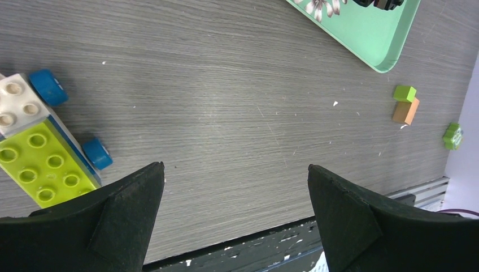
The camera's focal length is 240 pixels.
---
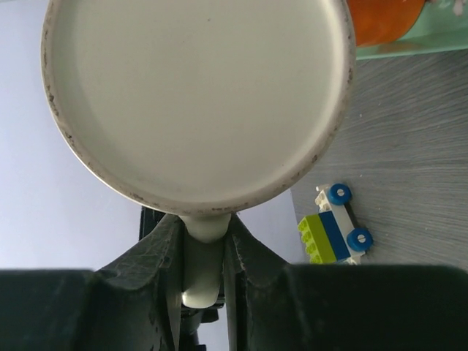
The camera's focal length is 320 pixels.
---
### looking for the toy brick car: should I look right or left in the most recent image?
Right

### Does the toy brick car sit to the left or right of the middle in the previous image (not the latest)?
Left

